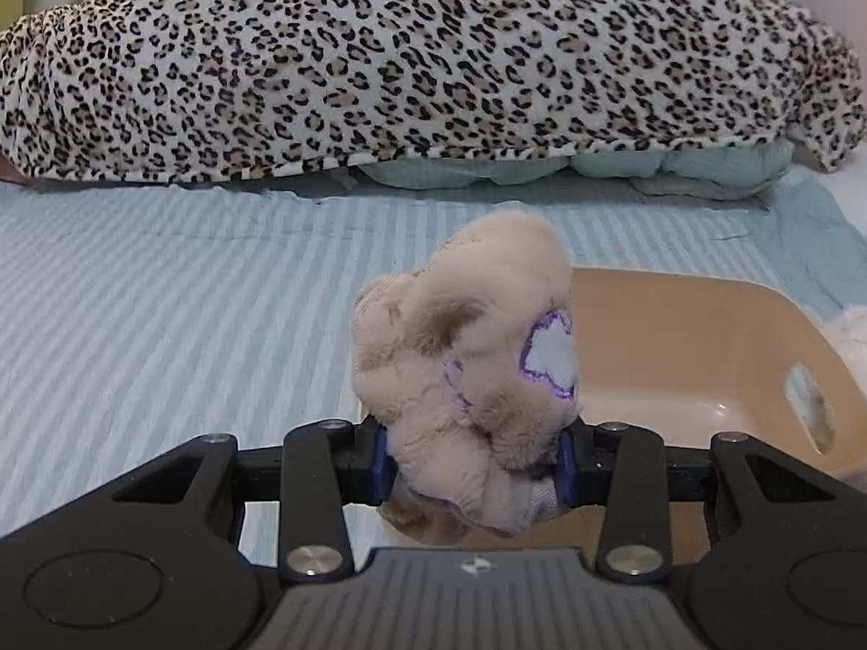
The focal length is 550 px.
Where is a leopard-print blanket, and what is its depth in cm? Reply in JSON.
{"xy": [402, 50], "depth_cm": 61.9}
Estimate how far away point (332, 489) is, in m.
0.08
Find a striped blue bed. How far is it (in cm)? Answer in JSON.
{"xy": [111, 342], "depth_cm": 40.4}
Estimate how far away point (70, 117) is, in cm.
59.9
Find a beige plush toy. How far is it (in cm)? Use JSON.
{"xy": [468, 364], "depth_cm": 11.3}
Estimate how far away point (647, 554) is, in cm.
6.0
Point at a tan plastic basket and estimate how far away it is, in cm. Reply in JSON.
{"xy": [716, 378], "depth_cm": 41.4}
